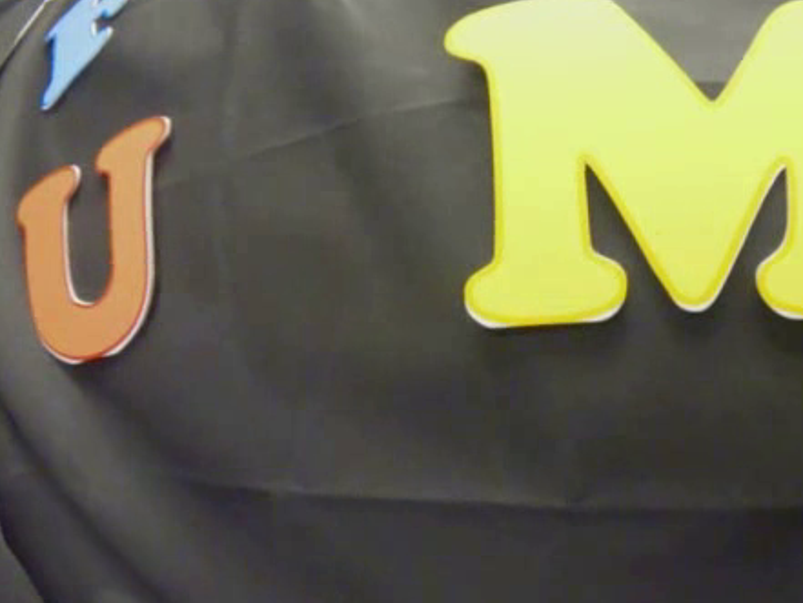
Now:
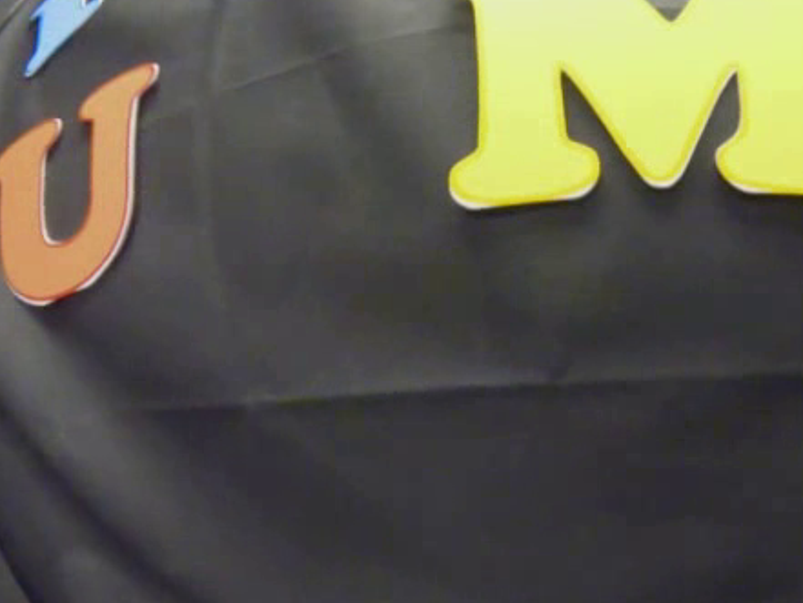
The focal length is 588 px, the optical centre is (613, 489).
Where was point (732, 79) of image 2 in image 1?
[780, 177]
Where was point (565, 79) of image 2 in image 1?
[589, 175]
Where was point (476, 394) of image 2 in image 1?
[498, 507]
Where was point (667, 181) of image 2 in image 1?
[700, 304]
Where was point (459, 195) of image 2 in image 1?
[475, 312]
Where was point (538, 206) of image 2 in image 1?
[559, 327]
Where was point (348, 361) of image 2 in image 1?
[371, 464]
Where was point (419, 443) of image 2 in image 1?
[442, 547]
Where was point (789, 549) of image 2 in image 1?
out of view
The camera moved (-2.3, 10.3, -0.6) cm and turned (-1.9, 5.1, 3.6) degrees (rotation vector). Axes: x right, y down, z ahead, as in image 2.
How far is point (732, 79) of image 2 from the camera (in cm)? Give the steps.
Same point in image 1: (780, 177)
Lens distortion: too large to triangulate
Estimated depth ≈ 34.8 cm
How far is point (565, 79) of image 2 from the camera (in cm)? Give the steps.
Same point in image 1: (589, 175)
Lens distortion: too large to triangulate
Estimated depth ≈ 35.1 cm
